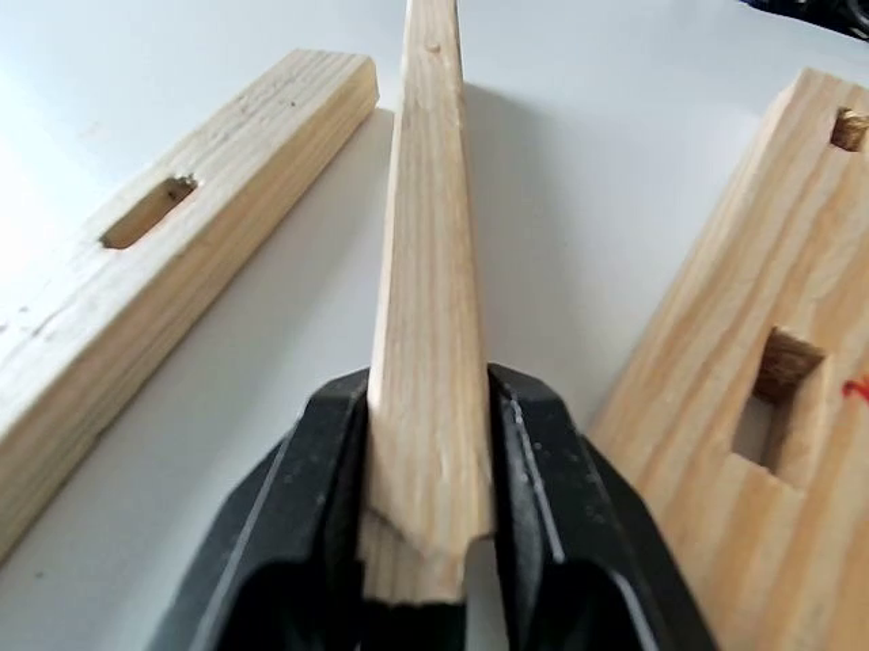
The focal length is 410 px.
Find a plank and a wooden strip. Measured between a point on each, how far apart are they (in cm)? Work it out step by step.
Plank: at (91, 322), depth ≈ 9.1 cm
Wooden strip: at (429, 501), depth ≈ 6.5 cm
Difference in the image plane ≈ 8.0 cm
Depth difference = 9.1 - 6.5 = 2.6 cm
Total distance = √(difference in the image plane² + depth difference²) = √(8.0² + 2.6²) = 8.4 cm
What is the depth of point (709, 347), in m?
0.094
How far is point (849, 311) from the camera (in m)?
0.101
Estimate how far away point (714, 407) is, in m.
0.085
